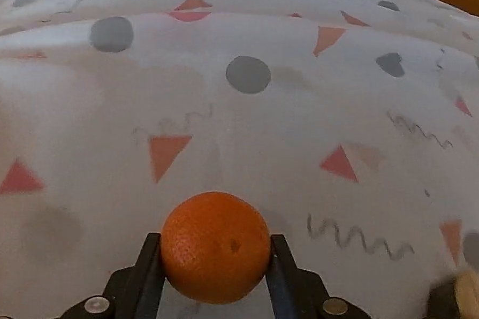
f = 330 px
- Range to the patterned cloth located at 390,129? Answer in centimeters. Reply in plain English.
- The range from the camera to the patterned cloth located at 390,129 is 21.3 cm.
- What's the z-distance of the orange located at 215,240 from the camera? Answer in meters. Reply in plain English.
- From the viewpoint of this photo, the orange located at 215,240 is 0.096 m away.
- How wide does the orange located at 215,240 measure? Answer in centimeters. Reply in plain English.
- The orange located at 215,240 is approximately 3.5 cm in width.
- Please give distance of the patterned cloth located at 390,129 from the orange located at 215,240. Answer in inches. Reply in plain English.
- The actual distance between the patterned cloth located at 390,129 and the orange located at 215,240 is close to 7.0 in.
